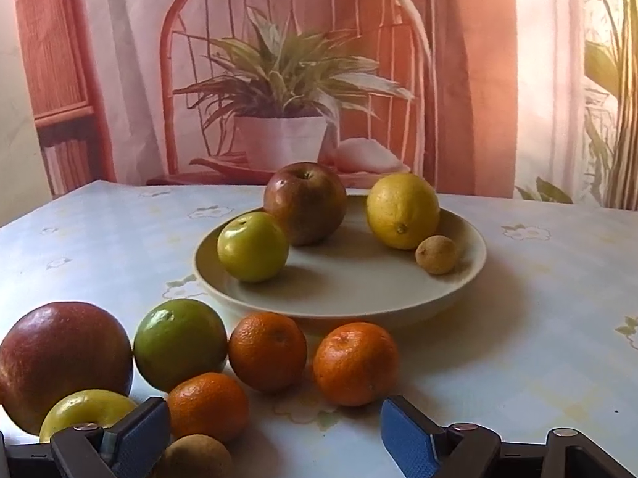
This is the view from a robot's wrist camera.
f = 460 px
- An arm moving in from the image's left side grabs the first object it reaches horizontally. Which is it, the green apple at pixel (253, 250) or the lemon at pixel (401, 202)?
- the green apple
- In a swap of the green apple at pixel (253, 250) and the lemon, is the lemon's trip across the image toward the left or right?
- left
